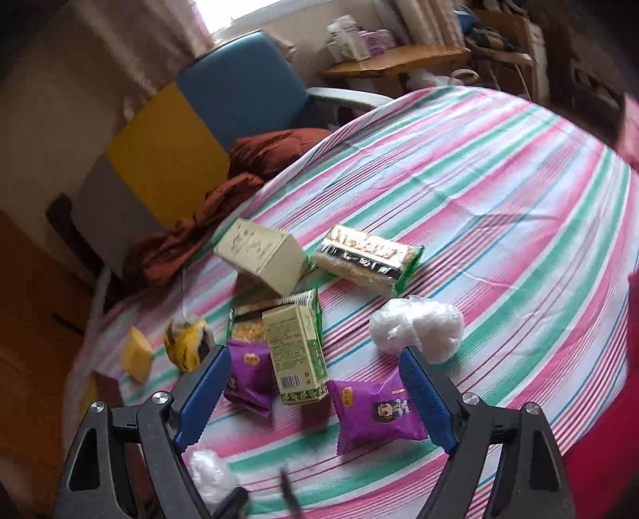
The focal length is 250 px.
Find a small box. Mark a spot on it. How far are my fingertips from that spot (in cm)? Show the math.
Where the fingertips would meet: at (316, 346), depth ≈ 12.9 cm
Small box: at (269, 254), depth ≈ 22.7 cm
Ahead = object depth - fingertip depth = 22.7 - 12.9 = 9.8 cm
Right of the fingertips ≈ -4.2 cm
Down from the fingertips ≈ -5.9 cm
Distance = √(ahead² + right² + down²) = √(9.8² + (-4.2)² + (-5.9)²) = 12.2 cm
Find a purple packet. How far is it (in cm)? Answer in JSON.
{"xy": [251, 386], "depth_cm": 18.6}
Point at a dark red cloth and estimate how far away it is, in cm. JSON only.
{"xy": [264, 155], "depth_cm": 51.9}
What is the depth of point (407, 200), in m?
0.255
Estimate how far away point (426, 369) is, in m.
0.089
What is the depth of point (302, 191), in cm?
34.7
